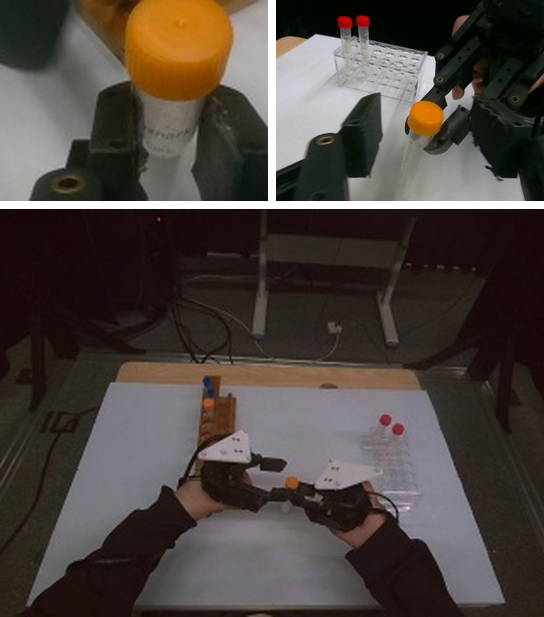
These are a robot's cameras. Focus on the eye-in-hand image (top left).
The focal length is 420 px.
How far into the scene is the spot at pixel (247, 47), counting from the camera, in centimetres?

29.1 cm

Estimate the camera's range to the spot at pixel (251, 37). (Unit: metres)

0.296 m

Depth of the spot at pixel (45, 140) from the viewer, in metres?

0.240 m

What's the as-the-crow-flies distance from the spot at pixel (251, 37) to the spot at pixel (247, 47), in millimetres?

10 mm

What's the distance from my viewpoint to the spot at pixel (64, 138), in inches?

9.5 in

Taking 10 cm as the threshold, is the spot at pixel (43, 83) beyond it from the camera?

yes

